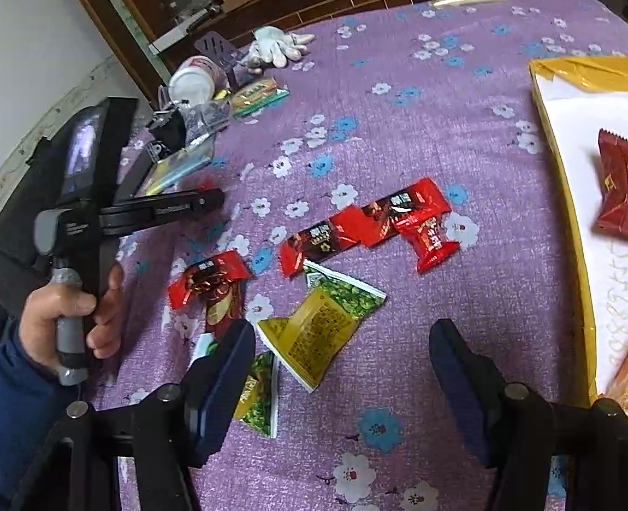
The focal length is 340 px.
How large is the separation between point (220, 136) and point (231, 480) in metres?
0.396

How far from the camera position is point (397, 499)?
12.6cm

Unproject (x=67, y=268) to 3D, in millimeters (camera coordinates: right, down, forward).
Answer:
(-175, 12, 190)

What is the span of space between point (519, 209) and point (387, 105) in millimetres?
184

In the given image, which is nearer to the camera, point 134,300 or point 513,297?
point 513,297

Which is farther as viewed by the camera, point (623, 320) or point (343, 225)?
point (343, 225)

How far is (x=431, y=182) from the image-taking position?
22.5 cm

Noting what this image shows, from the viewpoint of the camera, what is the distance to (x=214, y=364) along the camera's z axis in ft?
0.296

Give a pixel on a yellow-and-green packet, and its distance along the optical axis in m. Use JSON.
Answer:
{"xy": [324, 327], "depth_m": 0.181}

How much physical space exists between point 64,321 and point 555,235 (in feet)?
1.107

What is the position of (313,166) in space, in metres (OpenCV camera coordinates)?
(-0.001, -0.079, 0.291)

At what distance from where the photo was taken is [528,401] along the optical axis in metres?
0.065

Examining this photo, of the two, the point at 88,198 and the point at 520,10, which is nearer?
the point at 88,198

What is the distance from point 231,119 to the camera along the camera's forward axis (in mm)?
431

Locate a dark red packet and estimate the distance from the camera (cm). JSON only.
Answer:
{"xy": [627, 191], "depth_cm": 12.4}

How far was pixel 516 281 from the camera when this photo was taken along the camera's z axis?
6.41 inches

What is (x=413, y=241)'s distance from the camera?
0.199m

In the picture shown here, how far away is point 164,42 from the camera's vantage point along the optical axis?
44.35 inches

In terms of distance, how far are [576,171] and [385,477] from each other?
225 millimetres
